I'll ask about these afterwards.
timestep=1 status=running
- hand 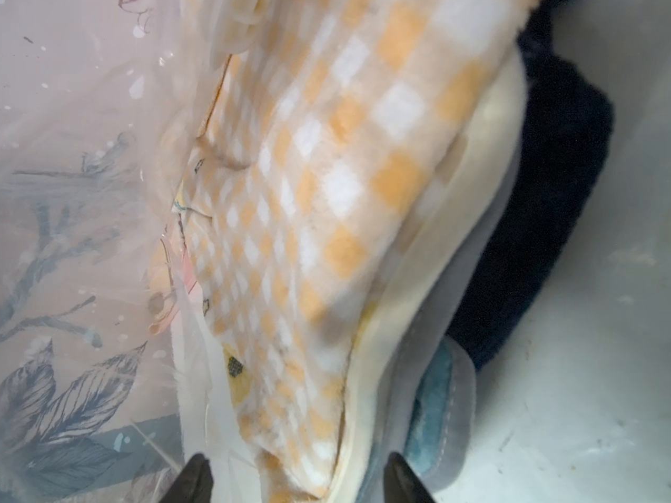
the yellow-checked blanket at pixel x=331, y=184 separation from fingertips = 7.7 cm
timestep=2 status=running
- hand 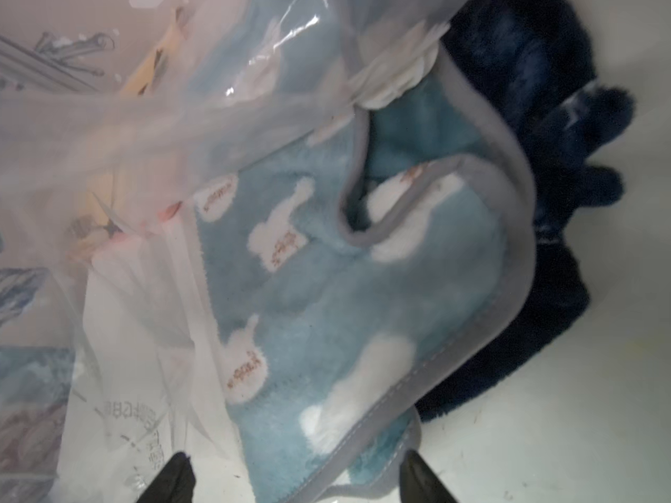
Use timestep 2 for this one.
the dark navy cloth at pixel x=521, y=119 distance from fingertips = 16.5 cm
